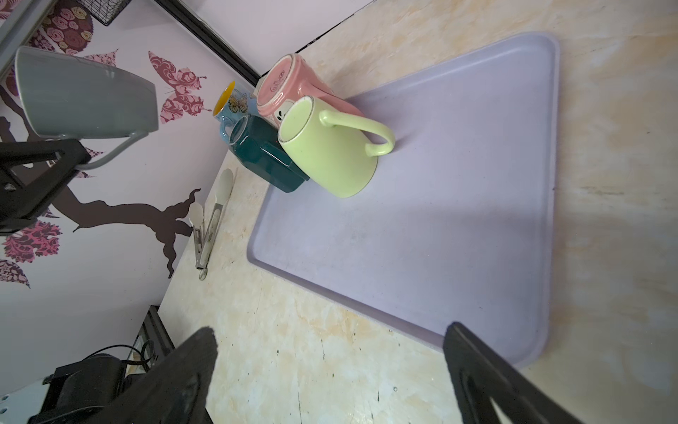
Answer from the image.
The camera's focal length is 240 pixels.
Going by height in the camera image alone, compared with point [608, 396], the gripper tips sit higher.
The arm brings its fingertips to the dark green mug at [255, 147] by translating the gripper 10.7cm to the left, 0.6cm up and 26.5cm forward.
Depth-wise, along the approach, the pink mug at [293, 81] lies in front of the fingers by 24.8cm.
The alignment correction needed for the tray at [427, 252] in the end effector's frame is 8.7cm to the right and 4.5cm down.
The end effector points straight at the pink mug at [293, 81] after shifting 4.7cm to the left and 8.3cm up.
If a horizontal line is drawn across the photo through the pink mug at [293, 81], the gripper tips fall below it.
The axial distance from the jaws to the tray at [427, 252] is 11.3cm.
